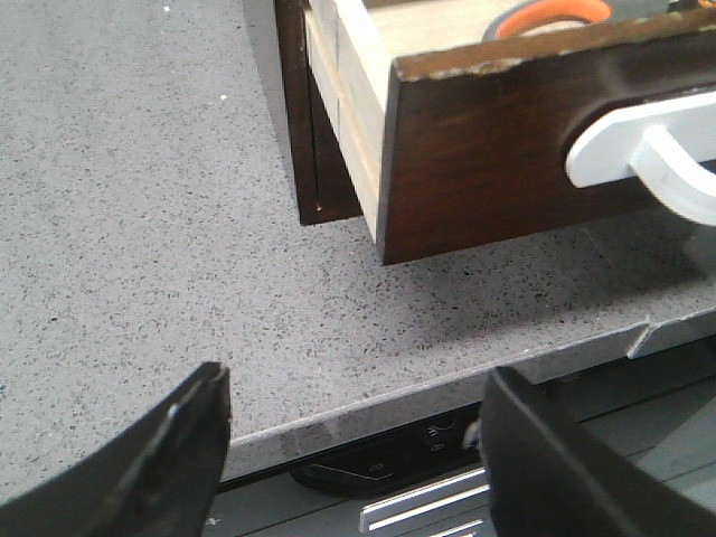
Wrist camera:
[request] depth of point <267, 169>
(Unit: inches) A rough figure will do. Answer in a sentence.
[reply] In this image, the depth of point <267, 169> is roughly 15 in.
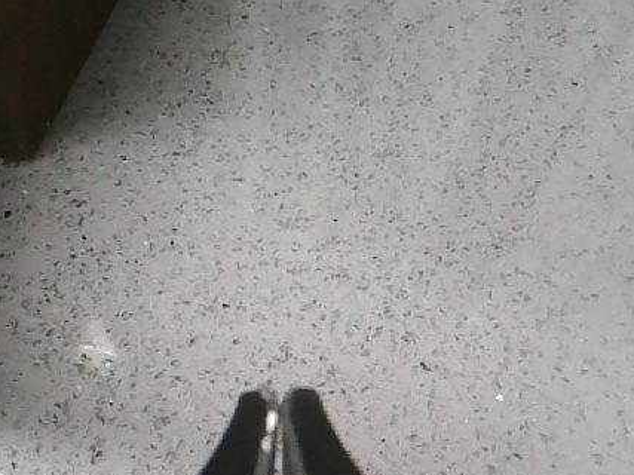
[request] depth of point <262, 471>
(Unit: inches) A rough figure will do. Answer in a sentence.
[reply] In this image, the depth of point <262, 471> is roughly 3 in.
